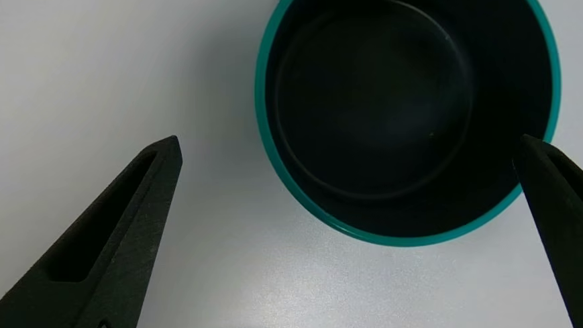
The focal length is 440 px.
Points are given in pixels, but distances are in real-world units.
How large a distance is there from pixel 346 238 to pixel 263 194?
0.051 m

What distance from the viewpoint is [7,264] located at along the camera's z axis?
219 mm

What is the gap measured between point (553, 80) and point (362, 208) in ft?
0.319

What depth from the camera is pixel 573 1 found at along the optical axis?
0.234 metres

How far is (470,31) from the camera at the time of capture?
202 millimetres

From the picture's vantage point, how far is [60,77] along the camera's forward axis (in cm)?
21.7

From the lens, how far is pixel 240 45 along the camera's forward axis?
224mm

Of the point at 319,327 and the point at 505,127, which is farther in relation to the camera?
the point at 319,327

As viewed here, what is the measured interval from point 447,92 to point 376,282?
0.109m

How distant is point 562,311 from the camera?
24.9cm

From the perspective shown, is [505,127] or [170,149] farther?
[505,127]

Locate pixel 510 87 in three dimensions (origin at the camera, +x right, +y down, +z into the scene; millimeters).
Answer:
(98, -34, 191)

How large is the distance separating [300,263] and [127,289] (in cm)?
15.1

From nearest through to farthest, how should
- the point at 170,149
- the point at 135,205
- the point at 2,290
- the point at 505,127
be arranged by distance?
the point at 135,205 → the point at 170,149 → the point at 505,127 → the point at 2,290

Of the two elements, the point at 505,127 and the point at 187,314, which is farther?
the point at 187,314

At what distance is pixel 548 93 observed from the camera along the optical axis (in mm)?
170

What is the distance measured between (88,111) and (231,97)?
7.0 cm

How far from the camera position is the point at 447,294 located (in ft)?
0.795

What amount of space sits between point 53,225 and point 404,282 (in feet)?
0.609

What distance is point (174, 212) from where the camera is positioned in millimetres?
226

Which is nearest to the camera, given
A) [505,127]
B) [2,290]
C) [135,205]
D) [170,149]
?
[135,205]

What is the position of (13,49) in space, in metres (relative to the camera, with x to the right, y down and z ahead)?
(-0.133, -0.055, 0.214)

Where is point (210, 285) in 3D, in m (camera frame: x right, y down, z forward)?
(-0.042, 0.064, 0.230)
